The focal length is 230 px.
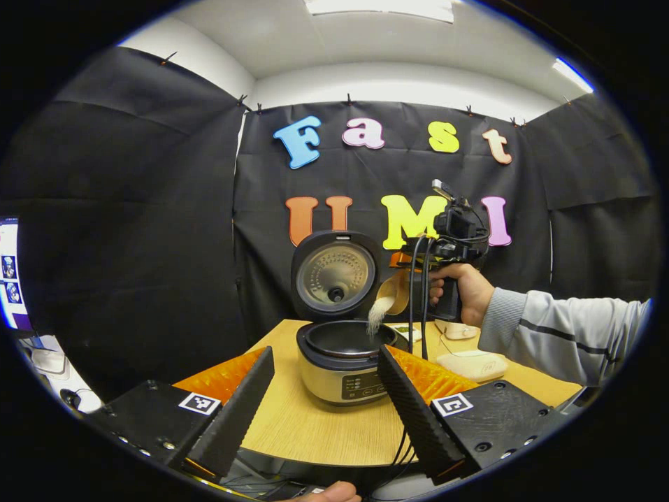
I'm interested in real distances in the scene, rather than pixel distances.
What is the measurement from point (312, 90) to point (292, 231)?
1033 millimetres

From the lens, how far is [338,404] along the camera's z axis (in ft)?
1.12

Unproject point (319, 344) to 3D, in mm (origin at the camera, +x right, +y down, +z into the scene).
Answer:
(-31, 226, 439)

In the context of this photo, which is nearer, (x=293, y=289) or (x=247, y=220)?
(x=293, y=289)

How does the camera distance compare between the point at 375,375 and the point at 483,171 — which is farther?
the point at 483,171

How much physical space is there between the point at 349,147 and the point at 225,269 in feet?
2.89

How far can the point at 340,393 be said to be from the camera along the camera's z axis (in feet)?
1.07

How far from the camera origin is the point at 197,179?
769 mm

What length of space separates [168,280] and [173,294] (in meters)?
0.06

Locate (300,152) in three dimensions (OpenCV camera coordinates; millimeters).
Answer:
(-166, -556, 1001)

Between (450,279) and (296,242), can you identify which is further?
(296,242)

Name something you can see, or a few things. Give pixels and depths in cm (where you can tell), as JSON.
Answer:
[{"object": "tipped wooden spoon", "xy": [394, 293]}, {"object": "open rice cooker", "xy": [343, 362], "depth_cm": 33.4}, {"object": "worktop", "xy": [315, 426]}]

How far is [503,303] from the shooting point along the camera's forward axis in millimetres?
240

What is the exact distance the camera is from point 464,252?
0.31 metres

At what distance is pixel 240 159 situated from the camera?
39.84 inches

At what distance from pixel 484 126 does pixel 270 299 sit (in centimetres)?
160.2

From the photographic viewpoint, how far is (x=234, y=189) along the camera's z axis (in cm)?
100.7

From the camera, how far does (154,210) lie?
600mm
